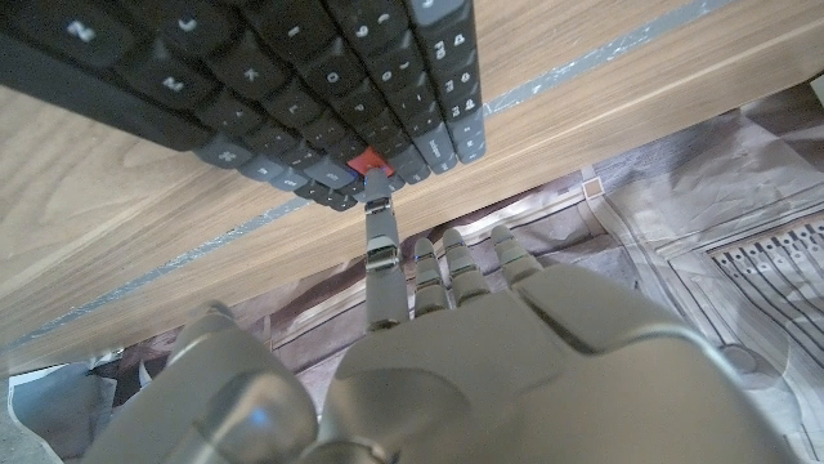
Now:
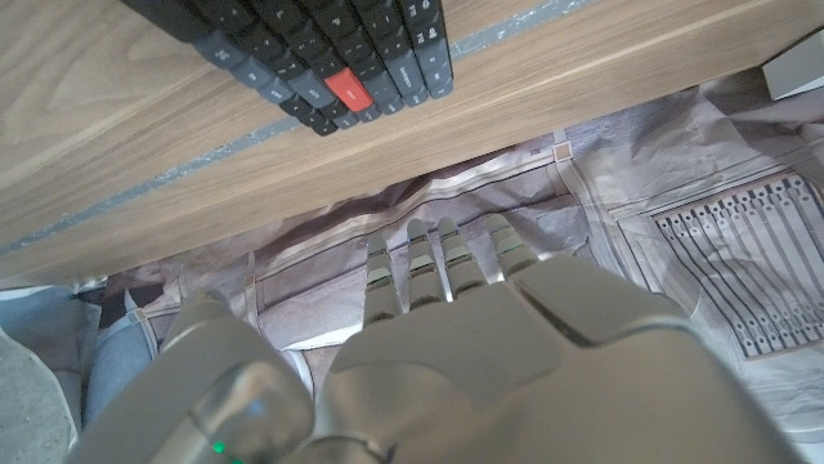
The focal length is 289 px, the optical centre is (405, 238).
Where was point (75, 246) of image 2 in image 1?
[88, 330]
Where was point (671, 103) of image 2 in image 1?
[709, 129]
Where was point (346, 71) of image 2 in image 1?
[368, 151]
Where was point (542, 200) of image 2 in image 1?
[577, 242]
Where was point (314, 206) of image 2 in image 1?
[331, 264]
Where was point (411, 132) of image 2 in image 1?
[433, 189]
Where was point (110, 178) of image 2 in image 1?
[117, 271]
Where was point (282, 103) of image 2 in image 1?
[297, 190]
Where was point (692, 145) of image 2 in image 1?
[743, 171]
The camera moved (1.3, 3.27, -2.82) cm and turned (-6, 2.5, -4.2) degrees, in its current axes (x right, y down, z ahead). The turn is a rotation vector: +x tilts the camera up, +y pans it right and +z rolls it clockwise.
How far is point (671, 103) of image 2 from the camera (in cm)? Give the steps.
Match in image 1: (709, 129)
Lens distortion: small, but non-square pixels can throw off triangulation
Estimated depth ≈ 40.2 cm
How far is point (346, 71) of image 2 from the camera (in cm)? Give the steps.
Match in image 1: (368, 151)
Lens distortion: small, but non-square pixels can throw off triangulation
Estimated depth ≈ 16.9 cm
